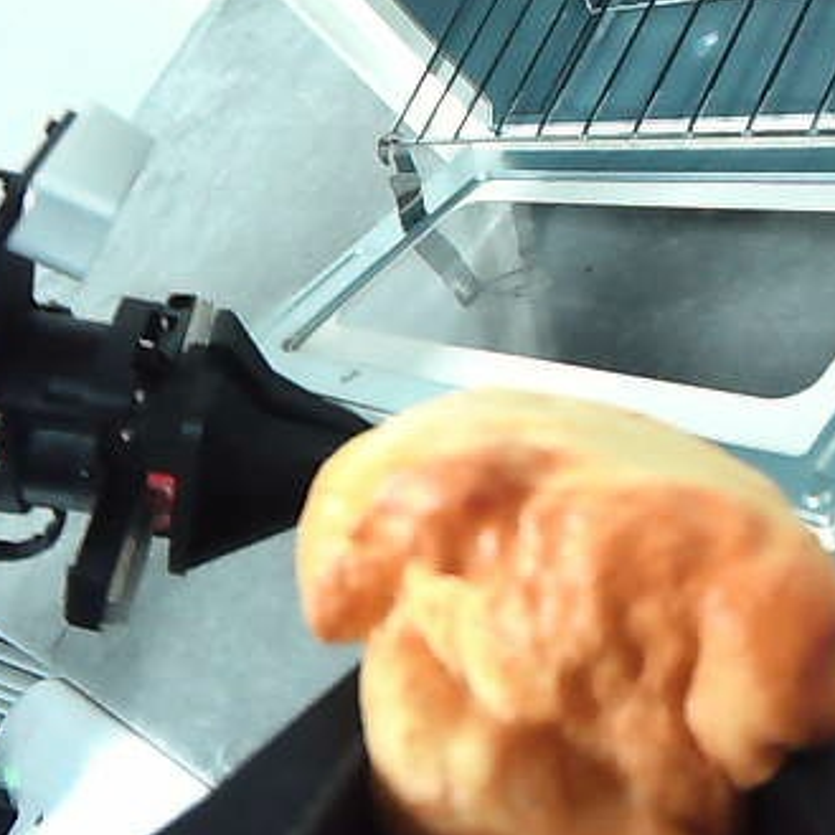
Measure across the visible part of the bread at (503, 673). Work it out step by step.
True span ≈ 3.9 cm
Opposite edges: (303, 598), (773, 775)
Apparent span = √((773 − 303)² + (775 − 598)²) = 502 px
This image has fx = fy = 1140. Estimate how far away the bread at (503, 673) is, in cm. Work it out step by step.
Depth = focal length × true span ÷ apparent span = 1140 × 3.9 ÷ 502 = 8.9 cm
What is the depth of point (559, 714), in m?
0.08
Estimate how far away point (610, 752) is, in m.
0.08
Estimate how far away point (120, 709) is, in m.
0.53
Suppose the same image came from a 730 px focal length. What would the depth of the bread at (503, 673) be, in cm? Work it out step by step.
Depth = focal length × true span ÷ apparent span = 730 × 3.9 ÷ 502 = 5.7 cm
